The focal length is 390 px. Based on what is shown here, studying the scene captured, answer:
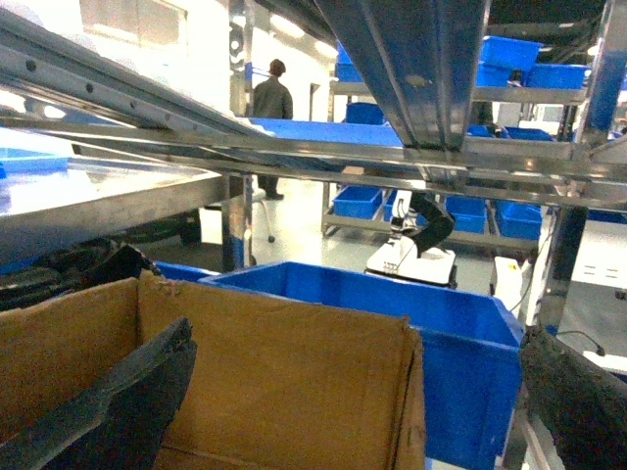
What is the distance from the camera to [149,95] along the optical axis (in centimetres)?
33.4

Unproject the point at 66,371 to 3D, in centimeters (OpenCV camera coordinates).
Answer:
(-25.0, 12.7, 38.6)

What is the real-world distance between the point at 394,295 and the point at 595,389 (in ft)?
2.472

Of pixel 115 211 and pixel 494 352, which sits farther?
pixel 115 211

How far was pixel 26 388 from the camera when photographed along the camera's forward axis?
1.164 ft

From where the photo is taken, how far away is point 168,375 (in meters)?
0.084

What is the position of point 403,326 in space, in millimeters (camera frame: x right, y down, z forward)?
(81, 82, 383)

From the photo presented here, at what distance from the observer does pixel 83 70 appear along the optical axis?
29.5 cm

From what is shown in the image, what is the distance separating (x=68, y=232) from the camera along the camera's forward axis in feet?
1.843

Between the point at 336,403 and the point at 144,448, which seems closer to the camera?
the point at 144,448

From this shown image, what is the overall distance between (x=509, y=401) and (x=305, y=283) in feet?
1.581

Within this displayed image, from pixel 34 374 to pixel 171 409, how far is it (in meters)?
0.365

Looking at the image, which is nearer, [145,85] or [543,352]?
[543,352]

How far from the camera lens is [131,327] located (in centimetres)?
45.1

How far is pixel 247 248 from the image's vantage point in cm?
99.2

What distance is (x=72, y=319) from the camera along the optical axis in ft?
1.278

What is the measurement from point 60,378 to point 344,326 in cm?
28.2
